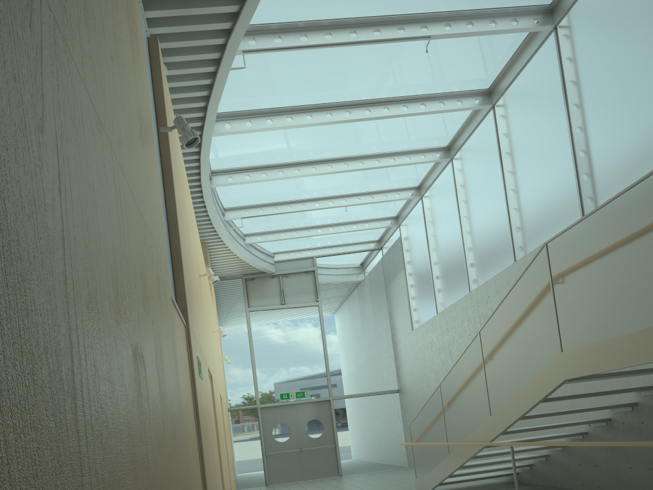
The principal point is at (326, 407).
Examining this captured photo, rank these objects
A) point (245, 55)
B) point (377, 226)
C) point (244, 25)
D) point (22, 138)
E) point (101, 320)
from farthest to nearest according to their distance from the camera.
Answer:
point (377, 226), point (245, 55), point (244, 25), point (101, 320), point (22, 138)

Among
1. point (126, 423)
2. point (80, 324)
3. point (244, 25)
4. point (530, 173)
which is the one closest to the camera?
point (80, 324)

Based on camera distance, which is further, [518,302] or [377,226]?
[377,226]

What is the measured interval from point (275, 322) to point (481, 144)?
717 centimetres

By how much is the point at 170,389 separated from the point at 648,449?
5714 millimetres

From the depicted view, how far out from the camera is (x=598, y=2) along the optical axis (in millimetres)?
6077

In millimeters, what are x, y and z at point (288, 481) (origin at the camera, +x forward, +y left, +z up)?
(14463, 1013, -1978)

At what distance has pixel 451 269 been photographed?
35.3 feet

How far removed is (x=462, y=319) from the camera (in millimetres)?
10443

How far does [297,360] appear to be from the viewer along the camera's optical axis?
14.7 meters

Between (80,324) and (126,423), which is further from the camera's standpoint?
(126,423)

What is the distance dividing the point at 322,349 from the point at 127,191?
1314 cm

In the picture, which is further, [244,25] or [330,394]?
[330,394]

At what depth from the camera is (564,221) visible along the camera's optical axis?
7098mm

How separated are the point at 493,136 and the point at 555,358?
5.38 meters

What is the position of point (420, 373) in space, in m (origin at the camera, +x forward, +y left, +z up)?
(13.15, -2.28, 0.82)

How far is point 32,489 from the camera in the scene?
680mm

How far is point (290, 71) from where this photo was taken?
7.09 meters

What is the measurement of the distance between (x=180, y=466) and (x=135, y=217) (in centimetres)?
101

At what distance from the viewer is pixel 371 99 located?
318 inches

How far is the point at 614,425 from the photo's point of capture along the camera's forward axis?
21.5 ft

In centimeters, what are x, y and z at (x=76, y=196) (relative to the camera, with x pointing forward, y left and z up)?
(107, 49, 41)

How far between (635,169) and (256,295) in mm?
10295
